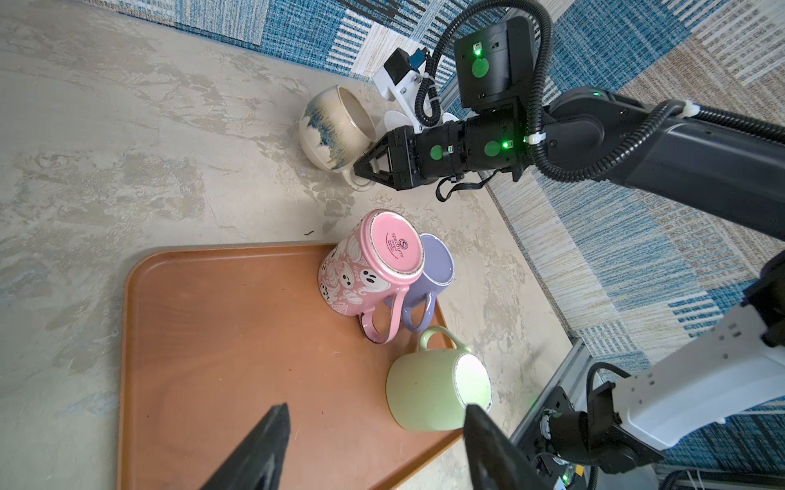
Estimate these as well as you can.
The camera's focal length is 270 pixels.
Considering the tall pink ghost-printed mug located at <372, 266> and the pale green mug located at <437, 380>, the object farther from the gripper's fingertips is the pale green mug.
The vertical direction in the picture that takes the tall pink ghost-printed mug located at <372, 266> to the orange tray located at <238, 342> is down.
the way the orange tray located at <238, 342> has to move sideways to be horizontally centred in the shot: right.
